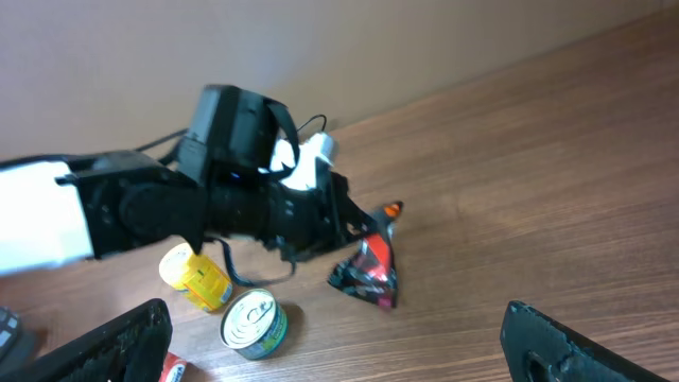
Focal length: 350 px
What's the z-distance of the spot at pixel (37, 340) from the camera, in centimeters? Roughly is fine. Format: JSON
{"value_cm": 58}
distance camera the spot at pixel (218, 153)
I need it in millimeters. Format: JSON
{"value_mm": 256}
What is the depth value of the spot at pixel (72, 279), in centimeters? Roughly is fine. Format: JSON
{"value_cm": 69}
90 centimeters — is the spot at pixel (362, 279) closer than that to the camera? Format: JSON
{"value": true}
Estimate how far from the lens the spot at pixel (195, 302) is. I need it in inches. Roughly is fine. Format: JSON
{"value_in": 18}
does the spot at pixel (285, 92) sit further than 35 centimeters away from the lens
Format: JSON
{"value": true}
